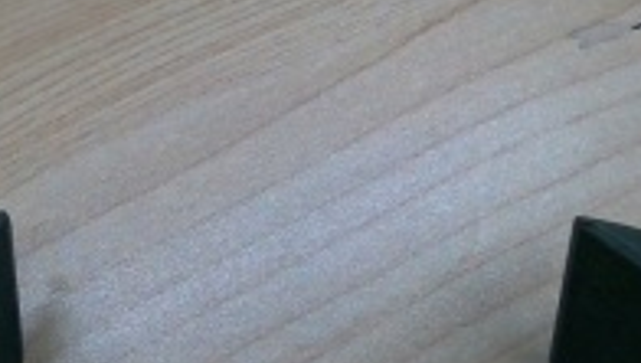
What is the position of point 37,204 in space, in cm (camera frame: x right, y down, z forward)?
(-4.8, 0.4, 11.6)

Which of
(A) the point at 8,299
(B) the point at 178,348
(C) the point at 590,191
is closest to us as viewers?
(A) the point at 8,299

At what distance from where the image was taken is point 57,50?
0.431ft

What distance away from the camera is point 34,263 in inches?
4.38

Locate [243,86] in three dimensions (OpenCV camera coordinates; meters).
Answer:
(-0.015, -0.018, 0.133)

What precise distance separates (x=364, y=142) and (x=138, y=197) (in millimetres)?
41

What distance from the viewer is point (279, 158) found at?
0.127 m

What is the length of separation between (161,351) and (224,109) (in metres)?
0.046

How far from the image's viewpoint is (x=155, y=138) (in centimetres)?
12.5

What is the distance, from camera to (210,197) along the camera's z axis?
4.77 inches

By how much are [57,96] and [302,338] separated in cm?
6.3

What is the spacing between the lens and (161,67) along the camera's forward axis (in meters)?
0.133

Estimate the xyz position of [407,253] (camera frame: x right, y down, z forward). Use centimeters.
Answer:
(1.4, 1.2, 12.1)

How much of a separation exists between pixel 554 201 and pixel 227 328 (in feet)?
0.200

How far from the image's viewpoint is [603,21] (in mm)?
151

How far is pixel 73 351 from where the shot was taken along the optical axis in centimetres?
10.6

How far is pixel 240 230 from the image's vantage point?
119 millimetres

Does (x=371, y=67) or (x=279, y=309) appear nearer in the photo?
(x=279, y=309)

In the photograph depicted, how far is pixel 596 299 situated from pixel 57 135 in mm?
89

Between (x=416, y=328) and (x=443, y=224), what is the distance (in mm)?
19

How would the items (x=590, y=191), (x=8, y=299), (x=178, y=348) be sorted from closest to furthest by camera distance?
(x=8, y=299) → (x=178, y=348) → (x=590, y=191)

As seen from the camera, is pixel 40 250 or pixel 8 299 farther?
pixel 40 250
